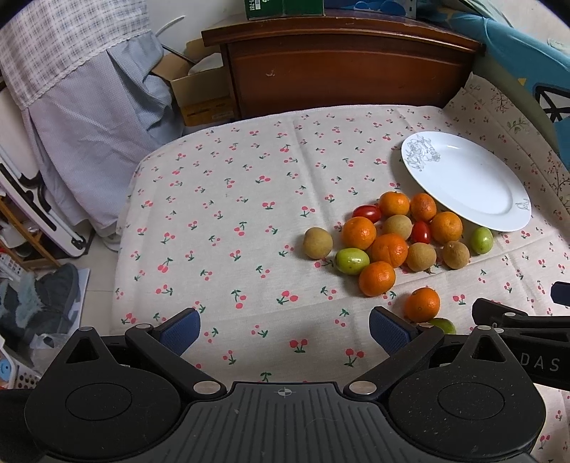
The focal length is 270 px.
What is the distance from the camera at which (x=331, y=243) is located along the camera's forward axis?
23.6 cm

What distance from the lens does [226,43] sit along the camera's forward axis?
1.052 feet

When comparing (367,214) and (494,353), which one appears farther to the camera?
(367,214)

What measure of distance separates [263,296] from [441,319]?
0.151 metres

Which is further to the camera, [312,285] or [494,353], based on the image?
[312,285]

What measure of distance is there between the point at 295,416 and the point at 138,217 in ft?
1.040

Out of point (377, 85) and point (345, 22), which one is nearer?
point (345, 22)

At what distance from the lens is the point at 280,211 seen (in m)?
0.283

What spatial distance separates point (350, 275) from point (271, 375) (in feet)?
0.359

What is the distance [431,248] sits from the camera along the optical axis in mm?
218

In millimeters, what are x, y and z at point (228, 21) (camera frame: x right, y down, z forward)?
(-98, -386, 329)

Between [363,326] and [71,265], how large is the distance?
83.9 centimetres

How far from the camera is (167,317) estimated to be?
219mm

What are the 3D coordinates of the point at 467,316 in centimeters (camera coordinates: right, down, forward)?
(16.5, 6.4, 19.5)

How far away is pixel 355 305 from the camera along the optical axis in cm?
21.2

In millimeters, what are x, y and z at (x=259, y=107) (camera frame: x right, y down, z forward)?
(-47, -243, 422)

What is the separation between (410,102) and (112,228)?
0.758m

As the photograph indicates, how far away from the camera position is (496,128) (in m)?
0.311

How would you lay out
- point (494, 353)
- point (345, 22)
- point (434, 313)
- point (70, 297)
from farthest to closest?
point (70, 297), point (345, 22), point (434, 313), point (494, 353)

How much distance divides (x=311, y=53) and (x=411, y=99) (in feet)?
0.686

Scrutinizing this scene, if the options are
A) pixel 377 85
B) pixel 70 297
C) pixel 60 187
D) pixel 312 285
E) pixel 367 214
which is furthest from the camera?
pixel 70 297

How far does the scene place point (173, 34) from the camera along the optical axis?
0.562m

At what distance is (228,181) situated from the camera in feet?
1.050
